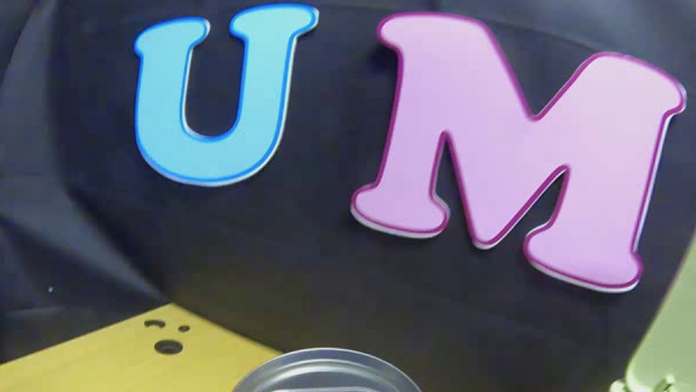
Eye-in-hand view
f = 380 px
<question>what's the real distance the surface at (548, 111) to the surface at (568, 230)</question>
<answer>14.8 cm</answer>
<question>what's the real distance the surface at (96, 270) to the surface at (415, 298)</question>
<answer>66.3 cm</answer>
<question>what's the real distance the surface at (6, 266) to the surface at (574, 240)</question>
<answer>106.4 cm</answer>
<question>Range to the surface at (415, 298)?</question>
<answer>46.2 cm</answer>
